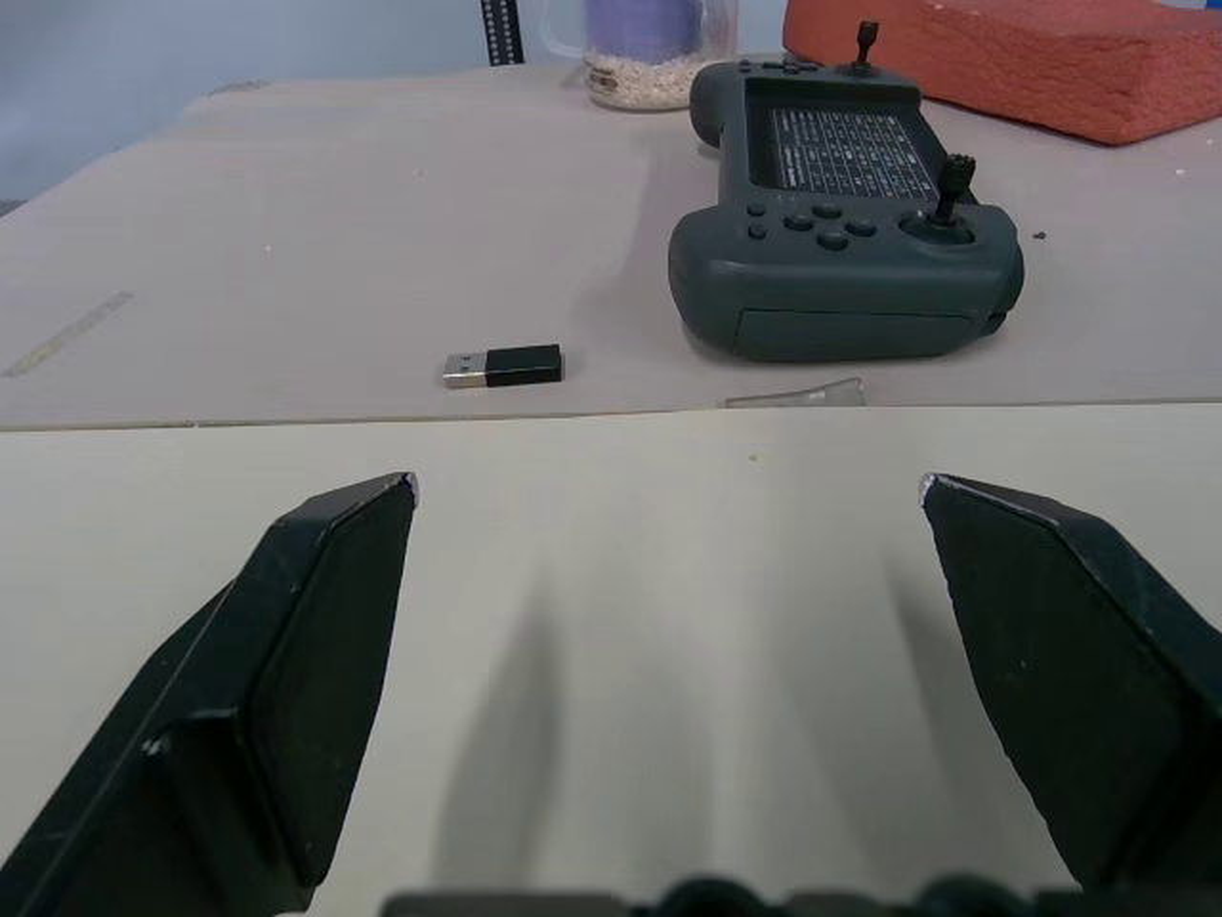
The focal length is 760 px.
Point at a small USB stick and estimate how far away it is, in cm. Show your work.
Position in the image: (503, 365)
Opposite edges: (441, 372), (563, 362)
Span in pixels = √((563 − 441)² + (372 − 362)²) = 122 px
True span ≈ 3.5 cm
Distance from the camera = focal length × true span / span in pixels = 760 × 3.5 / 122 = 21.8 cm
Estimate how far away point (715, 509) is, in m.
0.17
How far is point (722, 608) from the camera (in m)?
0.14
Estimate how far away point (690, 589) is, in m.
0.15
